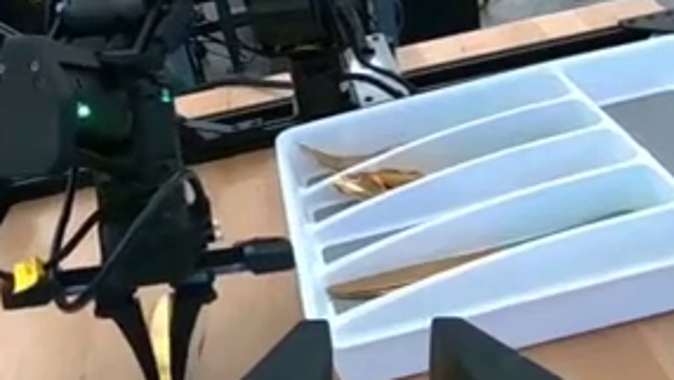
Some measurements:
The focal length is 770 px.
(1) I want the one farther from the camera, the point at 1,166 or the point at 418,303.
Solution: point at 418,303
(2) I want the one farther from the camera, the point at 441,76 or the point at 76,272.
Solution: point at 441,76
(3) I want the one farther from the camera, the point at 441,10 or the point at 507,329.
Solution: point at 441,10
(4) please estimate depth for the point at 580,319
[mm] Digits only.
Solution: 472
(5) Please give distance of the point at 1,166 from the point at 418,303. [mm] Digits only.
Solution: 259
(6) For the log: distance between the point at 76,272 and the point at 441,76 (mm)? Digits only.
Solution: 494
